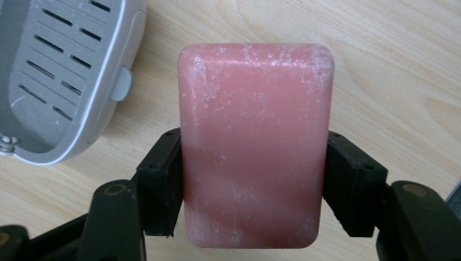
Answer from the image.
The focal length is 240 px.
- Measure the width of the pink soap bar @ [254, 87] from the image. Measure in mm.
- Approximately 48 millimetres.
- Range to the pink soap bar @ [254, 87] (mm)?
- Its depth is about 73 millimetres.
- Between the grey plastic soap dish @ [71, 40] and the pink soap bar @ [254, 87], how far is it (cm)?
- Best guess: 12.3 centimetres.
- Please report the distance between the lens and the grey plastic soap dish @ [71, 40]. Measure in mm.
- Roughly 135 millimetres from the viewpoint.
